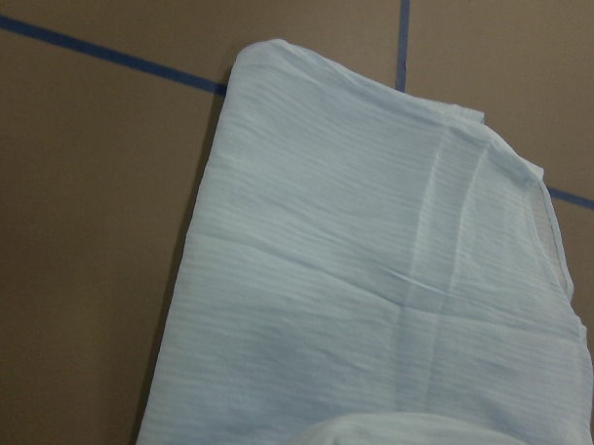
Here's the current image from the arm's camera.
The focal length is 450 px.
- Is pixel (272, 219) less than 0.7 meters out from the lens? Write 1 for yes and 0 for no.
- 1
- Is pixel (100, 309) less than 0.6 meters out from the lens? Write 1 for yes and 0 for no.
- 1
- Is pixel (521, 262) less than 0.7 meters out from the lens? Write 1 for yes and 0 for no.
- 1
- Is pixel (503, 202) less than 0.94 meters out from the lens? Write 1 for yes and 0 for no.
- 1
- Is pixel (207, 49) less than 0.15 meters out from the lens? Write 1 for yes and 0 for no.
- 0
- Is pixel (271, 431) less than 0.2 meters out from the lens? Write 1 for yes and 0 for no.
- 0
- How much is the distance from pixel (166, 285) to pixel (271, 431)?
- ~0.123 meters
